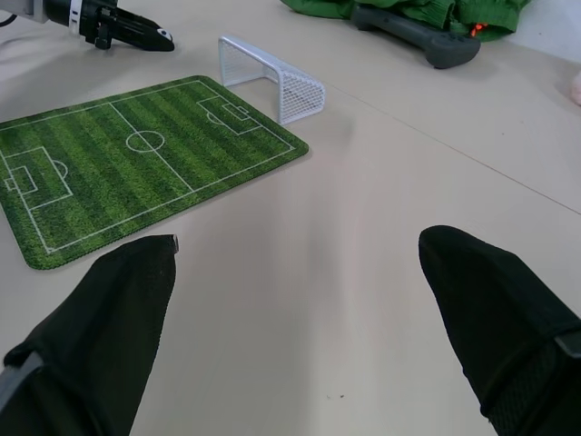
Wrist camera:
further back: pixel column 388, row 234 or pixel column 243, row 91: pixel column 243, row 91
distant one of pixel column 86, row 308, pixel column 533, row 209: pixel column 533, row 209
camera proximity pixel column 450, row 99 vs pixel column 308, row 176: pixel column 308, row 176
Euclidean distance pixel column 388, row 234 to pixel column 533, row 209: 13.0 centimeters
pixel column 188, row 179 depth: 28.4 centimeters
